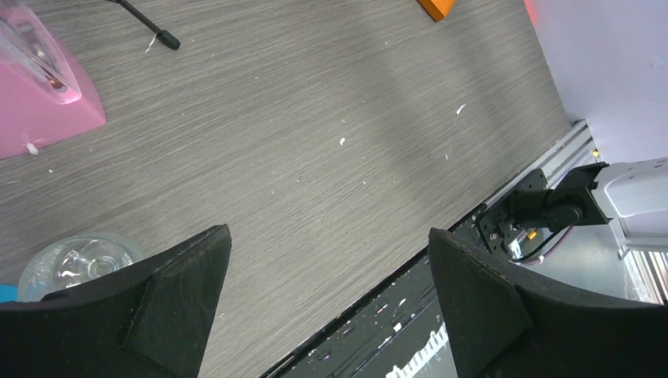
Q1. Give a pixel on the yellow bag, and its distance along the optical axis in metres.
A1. No yellow bag visible

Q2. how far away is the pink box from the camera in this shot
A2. 0.248 meters

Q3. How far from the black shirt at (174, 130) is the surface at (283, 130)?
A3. No black shirt visible

